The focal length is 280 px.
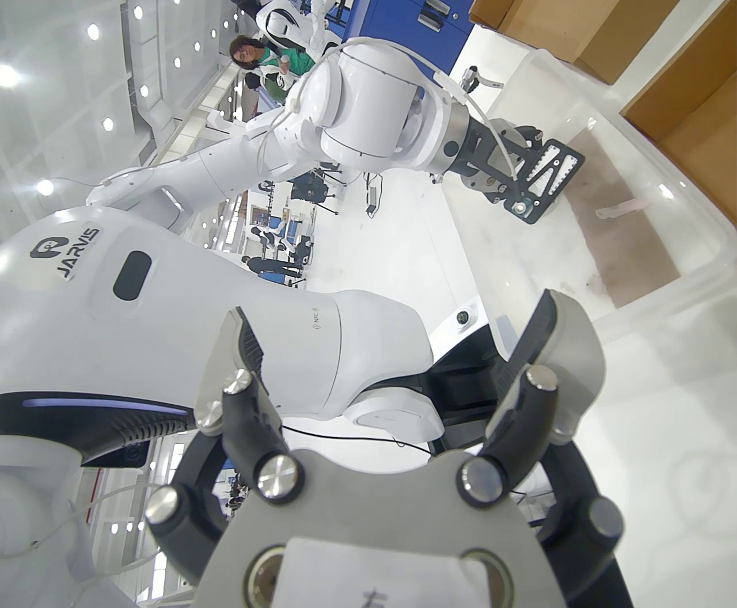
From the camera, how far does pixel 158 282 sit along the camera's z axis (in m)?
0.306

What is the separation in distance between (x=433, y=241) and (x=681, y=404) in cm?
160.4

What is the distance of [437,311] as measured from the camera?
163.5 centimetres

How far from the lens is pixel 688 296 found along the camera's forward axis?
231 millimetres

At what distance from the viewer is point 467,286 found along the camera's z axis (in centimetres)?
145.2

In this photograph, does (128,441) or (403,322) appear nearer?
(128,441)

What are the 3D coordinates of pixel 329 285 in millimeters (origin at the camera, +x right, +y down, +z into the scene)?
(-578, -86, 3314)

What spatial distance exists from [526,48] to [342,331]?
0.543 meters

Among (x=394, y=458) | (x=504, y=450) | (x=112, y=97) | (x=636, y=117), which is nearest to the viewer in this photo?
(x=504, y=450)

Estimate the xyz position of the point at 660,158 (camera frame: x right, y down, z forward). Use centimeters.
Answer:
(21.2, -10.1, 19.7)

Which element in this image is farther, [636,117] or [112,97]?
[112,97]

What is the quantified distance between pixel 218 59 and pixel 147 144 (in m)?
2.636

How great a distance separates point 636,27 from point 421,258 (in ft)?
5.311

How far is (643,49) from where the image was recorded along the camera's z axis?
0.271m

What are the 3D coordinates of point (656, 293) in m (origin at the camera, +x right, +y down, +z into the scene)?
(0.261, 0.001, 0.252)

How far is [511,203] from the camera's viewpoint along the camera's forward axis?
25.4cm

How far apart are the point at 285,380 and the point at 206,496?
34.2 cm

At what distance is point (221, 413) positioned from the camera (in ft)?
0.242

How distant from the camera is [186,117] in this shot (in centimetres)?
463.6

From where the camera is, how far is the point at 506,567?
4.7 cm

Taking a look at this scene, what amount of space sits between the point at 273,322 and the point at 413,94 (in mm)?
325

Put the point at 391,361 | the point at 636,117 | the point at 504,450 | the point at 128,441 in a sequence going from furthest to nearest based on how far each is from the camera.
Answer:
the point at 391,361
the point at 128,441
the point at 636,117
the point at 504,450

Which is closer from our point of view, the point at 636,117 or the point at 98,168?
the point at 636,117
